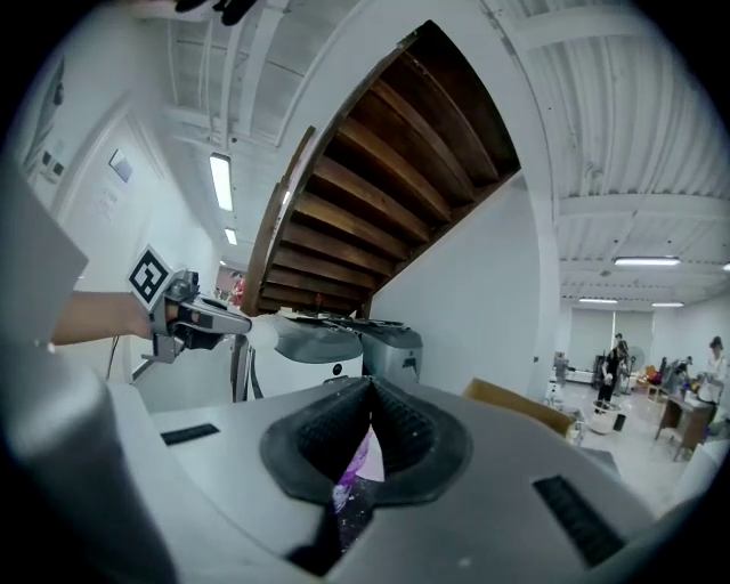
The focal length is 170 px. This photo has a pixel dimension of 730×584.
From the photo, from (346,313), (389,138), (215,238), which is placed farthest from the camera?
(215,238)

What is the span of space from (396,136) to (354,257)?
1013mm

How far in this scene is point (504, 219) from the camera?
3.641ft

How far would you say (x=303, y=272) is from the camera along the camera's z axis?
163.2cm

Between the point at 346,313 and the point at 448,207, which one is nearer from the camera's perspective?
the point at 448,207

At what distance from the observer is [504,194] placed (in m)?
1.112

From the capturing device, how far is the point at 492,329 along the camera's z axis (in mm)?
1086

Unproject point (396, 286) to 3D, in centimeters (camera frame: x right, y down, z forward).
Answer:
(28.3, -7.3, 185.2)

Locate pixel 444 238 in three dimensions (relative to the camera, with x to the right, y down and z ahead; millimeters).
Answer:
(683, -506, 1482)

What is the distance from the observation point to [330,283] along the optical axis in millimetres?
1905

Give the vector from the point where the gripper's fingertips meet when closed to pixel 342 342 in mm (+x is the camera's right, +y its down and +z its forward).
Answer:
(-118, 171, 654)

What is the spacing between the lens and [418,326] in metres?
1.546

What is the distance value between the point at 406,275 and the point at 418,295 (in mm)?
270

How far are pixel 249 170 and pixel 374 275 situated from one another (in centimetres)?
204.2

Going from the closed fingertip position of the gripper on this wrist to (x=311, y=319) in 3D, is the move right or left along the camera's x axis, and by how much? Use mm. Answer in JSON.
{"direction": "left", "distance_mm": 276}

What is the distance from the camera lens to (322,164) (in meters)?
0.872

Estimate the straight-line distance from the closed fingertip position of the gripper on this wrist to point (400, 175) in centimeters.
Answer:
121.5

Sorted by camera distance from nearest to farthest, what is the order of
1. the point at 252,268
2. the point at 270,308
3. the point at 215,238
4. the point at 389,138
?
the point at 389,138
the point at 252,268
the point at 270,308
the point at 215,238

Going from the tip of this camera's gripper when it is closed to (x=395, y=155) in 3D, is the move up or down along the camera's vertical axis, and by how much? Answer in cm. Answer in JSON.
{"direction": "up", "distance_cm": 94.3}

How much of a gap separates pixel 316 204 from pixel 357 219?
347mm

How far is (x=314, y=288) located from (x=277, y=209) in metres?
0.866

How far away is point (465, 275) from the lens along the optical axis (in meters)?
1.294

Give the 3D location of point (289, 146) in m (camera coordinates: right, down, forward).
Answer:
(-0.651, -1.182, 1.058)

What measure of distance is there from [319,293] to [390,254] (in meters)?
0.890

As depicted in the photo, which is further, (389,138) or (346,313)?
(346,313)

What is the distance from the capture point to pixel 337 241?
144.8cm
